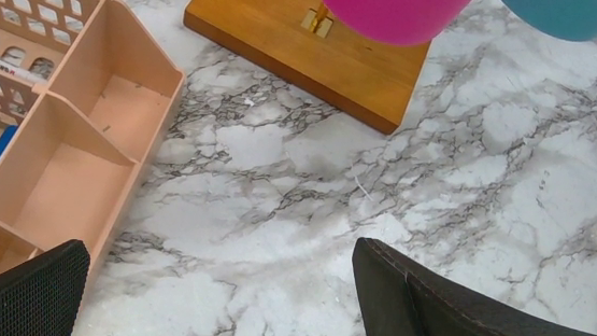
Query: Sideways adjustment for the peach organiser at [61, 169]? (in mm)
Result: left: 116
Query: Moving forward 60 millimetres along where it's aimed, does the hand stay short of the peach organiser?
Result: Yep.
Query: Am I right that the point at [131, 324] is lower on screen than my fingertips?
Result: Yep.
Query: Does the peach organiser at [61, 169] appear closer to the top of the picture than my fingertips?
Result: Yep.
